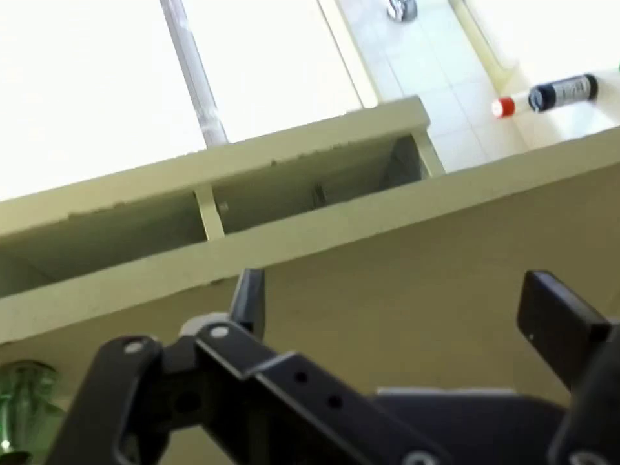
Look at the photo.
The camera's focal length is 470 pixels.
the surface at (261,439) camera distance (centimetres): 9.8
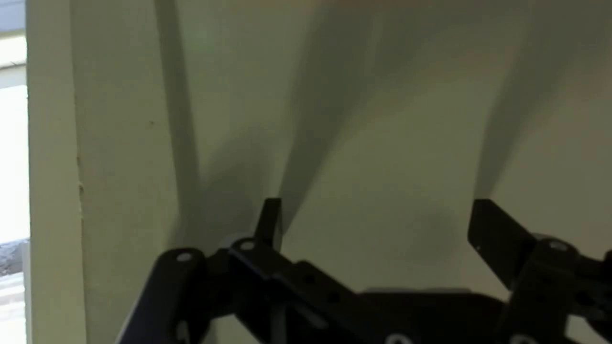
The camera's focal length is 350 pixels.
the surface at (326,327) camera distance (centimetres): 7.8
